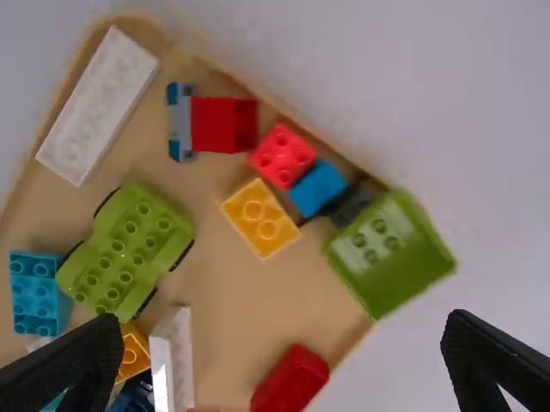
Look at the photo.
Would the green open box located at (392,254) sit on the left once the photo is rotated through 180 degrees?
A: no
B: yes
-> B: yes
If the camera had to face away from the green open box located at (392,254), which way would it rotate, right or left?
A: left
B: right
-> A: left
